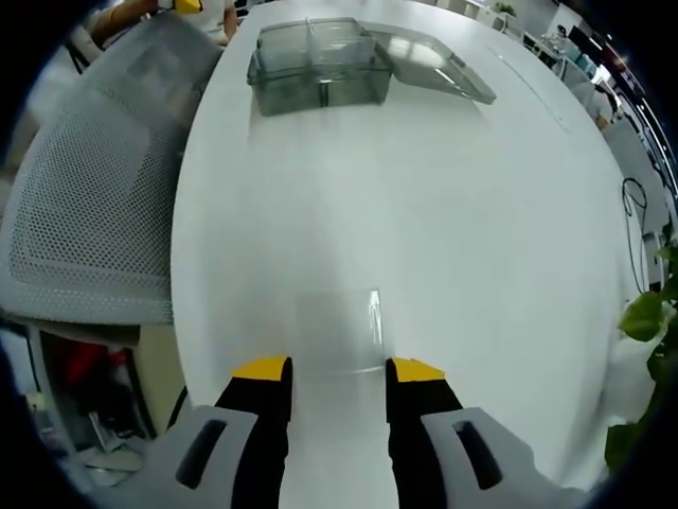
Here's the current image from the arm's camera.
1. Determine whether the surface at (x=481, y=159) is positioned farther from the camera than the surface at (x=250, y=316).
yes
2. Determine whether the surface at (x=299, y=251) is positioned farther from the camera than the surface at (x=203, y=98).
no
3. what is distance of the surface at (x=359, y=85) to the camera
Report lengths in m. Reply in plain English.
The surface at (x=359, y=85) sits 0.140 meters from the camera.
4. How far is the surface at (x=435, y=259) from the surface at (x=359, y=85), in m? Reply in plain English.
Taking depth into account, the surface at (x=435, y=259) and the surface at (x=359, y=85) are 0.147 meters apart.
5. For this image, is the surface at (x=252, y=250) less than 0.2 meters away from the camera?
yes
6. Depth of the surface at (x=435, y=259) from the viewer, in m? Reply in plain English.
From where the picture was taken, the surface at (x=435, y=259) is about 0.134 meters away.
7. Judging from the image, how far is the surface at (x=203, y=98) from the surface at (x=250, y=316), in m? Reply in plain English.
A straight line from the surface at (x=203, y=98) to the surface at (x=250, y=316) would be 0.254 meters long.
